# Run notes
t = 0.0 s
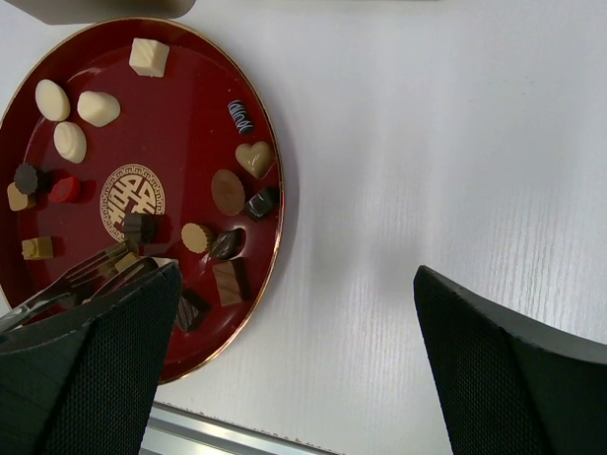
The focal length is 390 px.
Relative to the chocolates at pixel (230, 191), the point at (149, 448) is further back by 4.5 cm.
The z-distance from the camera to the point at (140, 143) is 33.1 cm.
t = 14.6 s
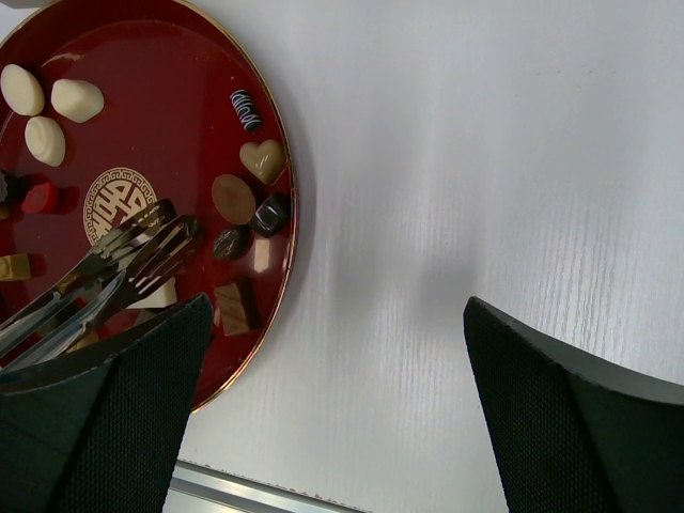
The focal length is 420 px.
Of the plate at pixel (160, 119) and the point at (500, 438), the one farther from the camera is the plate at pixel (160, 119).
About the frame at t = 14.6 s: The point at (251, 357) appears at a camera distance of 25.3 cm.
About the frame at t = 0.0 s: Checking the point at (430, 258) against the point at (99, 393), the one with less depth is the point at (99, 393).
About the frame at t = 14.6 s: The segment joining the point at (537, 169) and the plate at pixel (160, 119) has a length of 24.8 cm.
